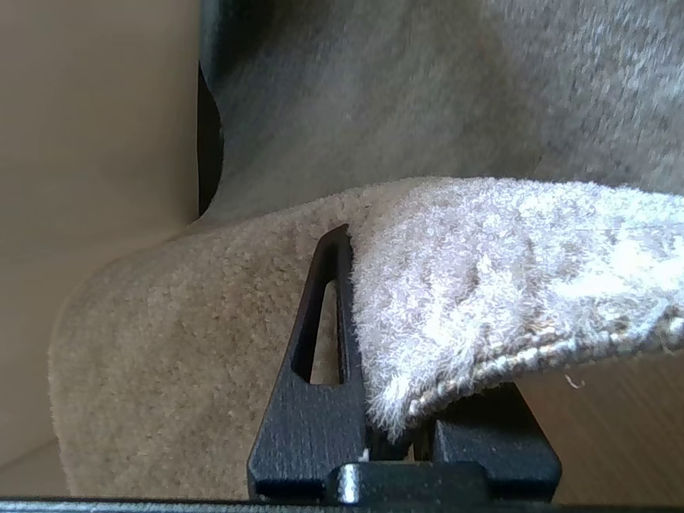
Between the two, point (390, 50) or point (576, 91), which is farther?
point (390, 50)

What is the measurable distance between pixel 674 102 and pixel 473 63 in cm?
10.1

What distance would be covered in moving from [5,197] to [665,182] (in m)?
0.349

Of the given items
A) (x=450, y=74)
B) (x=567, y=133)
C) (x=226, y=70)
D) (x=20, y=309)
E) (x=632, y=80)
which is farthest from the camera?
(x=226, y=70)

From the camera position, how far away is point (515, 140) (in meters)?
0.250

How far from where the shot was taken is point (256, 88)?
44.2 cm

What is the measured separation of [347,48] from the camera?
1.072ft

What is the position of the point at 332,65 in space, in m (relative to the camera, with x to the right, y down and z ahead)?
(-0.008, -0.144, 0.346)

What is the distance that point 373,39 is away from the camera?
11.97 inches

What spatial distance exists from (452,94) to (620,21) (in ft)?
0.309

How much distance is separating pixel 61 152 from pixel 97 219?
0.076 m

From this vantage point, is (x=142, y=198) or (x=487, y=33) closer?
(x=487, y=33)

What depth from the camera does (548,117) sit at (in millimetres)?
231

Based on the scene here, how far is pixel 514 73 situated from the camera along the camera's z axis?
237 millimetres

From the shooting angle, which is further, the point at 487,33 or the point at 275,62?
the point at 275,62

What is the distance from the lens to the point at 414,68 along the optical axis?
0.940 ft

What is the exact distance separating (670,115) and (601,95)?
29 millimetres

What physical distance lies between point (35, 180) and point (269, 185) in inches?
9.66

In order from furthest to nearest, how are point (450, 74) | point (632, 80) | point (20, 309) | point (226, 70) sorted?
point (226, 70) → point (20, 309) → point (450, 74) → point (632, 80)

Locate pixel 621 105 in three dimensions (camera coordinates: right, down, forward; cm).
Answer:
(12.4, -6.7, 20.3)

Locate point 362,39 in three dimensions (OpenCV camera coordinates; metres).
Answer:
(0.014, -0.147, 0.312)

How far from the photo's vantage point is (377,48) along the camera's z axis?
30.4 centimetres

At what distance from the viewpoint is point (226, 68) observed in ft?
1.536
